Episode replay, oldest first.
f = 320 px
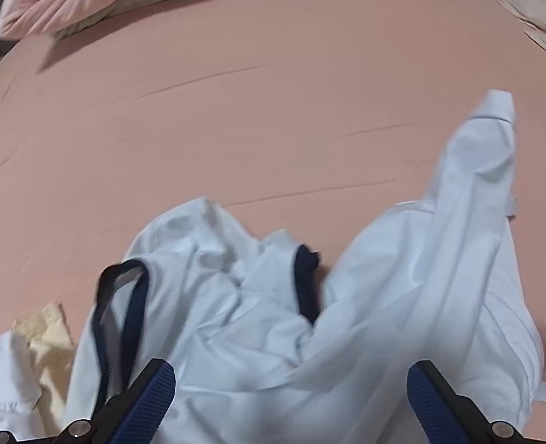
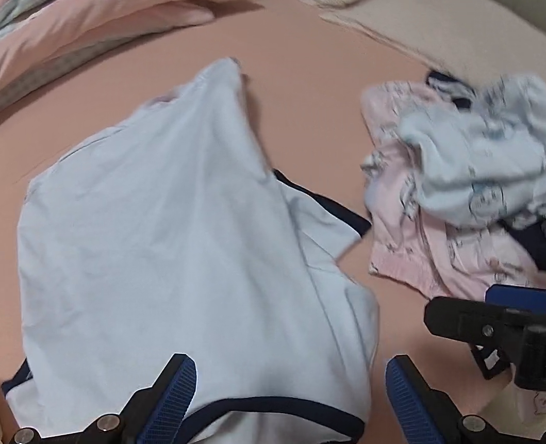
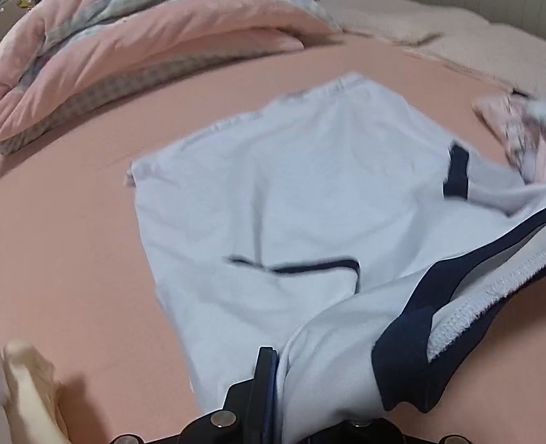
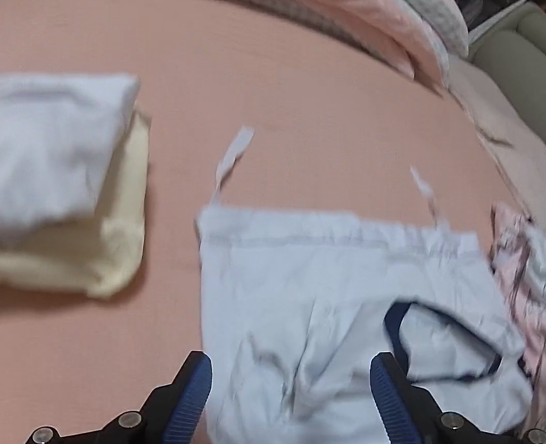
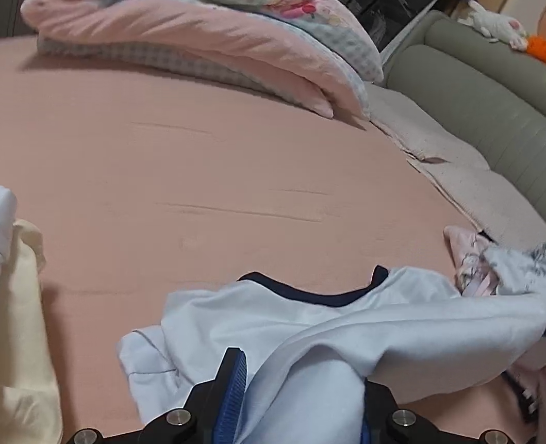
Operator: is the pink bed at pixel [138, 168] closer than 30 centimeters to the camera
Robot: No.
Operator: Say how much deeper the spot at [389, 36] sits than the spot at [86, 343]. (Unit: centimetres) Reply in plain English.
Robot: Around 186.9 centimeters, I think.
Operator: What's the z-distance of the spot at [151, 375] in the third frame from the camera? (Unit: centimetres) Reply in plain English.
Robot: Looks like 19.9 centimeters.
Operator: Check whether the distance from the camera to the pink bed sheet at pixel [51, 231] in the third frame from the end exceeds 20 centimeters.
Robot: Yes.
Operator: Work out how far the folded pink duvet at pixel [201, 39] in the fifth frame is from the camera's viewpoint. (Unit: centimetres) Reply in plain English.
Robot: Estimated at 59.9 centimeters.
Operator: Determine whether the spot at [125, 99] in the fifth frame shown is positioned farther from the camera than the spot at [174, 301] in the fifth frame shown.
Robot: Yes.
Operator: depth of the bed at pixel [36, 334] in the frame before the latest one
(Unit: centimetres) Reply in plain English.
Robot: 14.5 centimeters from the camera.
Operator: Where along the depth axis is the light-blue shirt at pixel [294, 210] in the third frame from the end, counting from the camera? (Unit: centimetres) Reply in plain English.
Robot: Depth: 27.7 centimeters.
